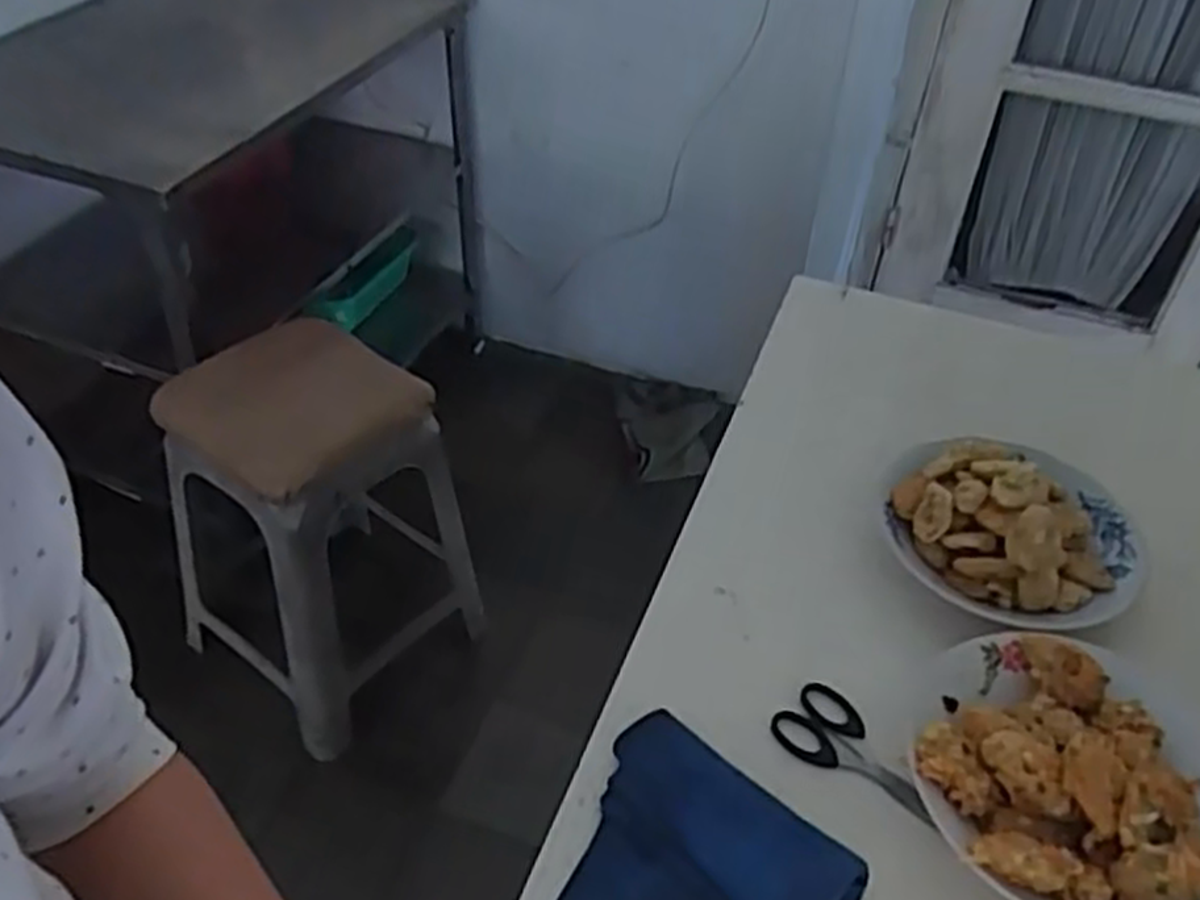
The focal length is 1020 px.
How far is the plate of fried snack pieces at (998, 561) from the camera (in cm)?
77.7
